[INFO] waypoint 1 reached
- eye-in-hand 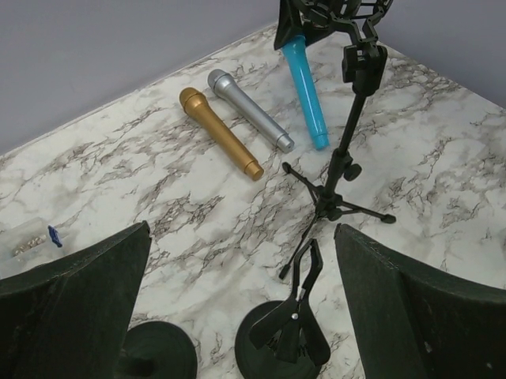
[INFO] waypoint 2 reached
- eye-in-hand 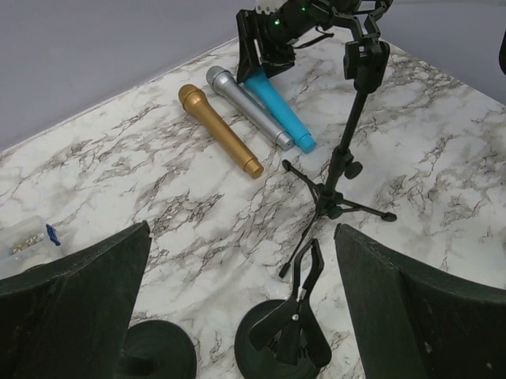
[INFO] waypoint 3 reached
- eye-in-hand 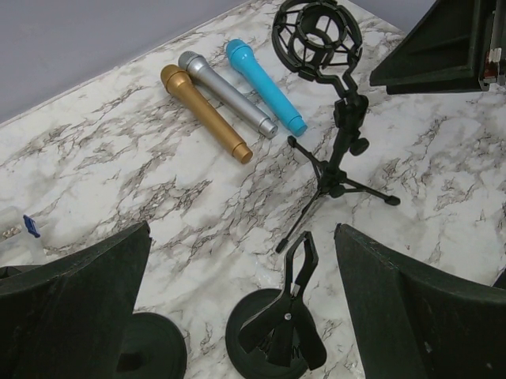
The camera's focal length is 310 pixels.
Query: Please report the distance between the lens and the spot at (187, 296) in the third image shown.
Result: around 398 mm
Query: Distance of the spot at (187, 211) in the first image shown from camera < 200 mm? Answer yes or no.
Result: no
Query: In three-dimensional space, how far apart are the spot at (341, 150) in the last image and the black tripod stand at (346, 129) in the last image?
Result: around 41 mm
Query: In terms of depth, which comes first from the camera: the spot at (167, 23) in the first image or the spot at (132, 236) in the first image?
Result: the spot at (132, 236) in the first image
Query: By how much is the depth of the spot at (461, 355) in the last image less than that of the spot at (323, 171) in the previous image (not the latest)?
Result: 466 mm
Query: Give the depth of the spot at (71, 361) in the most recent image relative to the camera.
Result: around 88 mm
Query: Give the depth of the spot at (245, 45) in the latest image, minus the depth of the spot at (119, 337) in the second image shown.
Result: 458 mm
